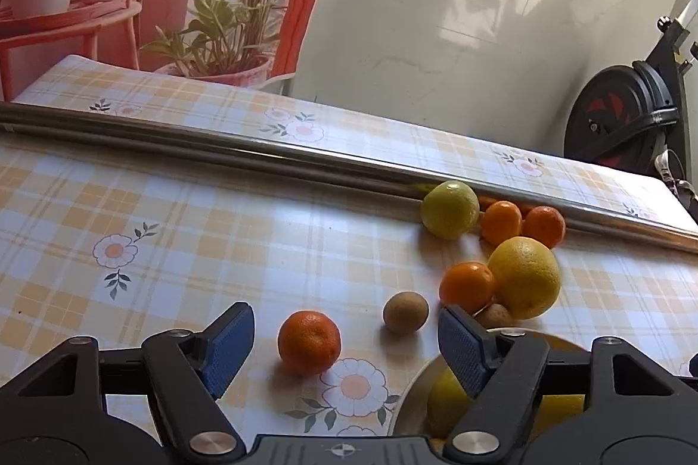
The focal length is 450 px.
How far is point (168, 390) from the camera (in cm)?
7.4
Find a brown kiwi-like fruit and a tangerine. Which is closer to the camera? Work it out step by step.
Brown kiwi-like fruit: pixel (405, 312), depth: about 27.1 cm
Tangerine: pixel (309, 342), depth: about 22.8 cm
Comparison: 22.8 < 27.1
Closer: tangerine
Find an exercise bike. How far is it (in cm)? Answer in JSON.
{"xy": [651, 114], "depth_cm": 101.5}
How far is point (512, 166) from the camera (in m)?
0.502
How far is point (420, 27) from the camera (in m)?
1.367
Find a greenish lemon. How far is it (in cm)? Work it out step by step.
Location: (449, 209)
Opposite edges: (424, 227), (475, 195)
Apparent size = sqrt((475 - 424)^2 + (227 - 195)^2) = 60 px
Real size: about 4.9 cm
Depth = focal length * real size / apparent size = 450 * 4.9 / 60 = 36.8 cm
